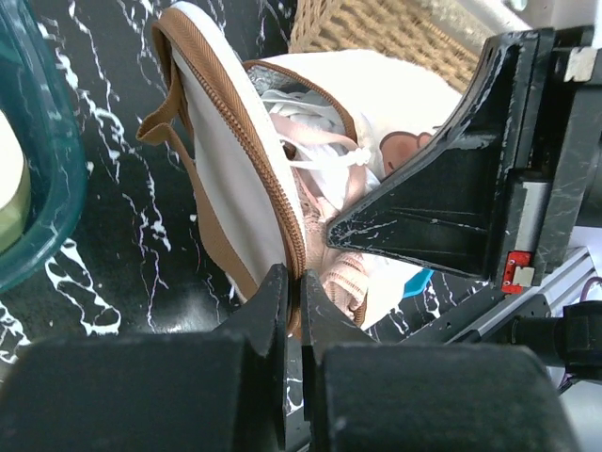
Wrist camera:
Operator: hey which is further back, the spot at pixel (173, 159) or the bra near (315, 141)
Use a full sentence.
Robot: As for the spot at pixel (173, 159) and the bra near (315, 141), the farther away is the spot at pixel (173, 159).
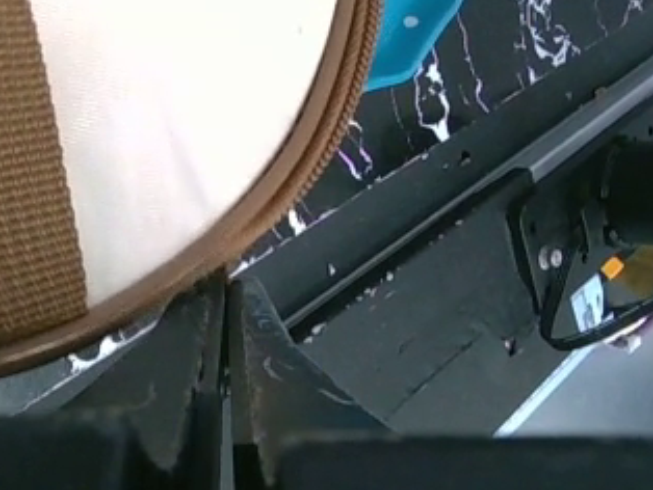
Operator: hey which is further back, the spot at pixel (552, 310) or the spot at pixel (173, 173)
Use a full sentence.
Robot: As for the spot at pixel (552, 310) and the spot at pixel (173, 173), the farther away is the spot at pixel (552, 310).
